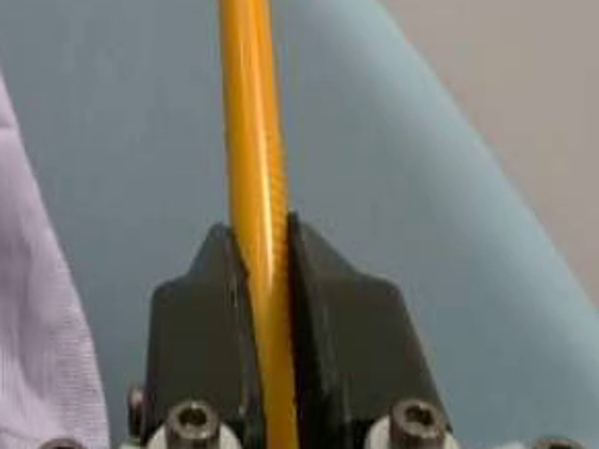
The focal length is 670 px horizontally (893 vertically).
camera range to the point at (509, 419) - 21.2 inches
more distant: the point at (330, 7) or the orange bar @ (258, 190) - The point at (330, 7)
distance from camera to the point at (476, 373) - 21.4 inches
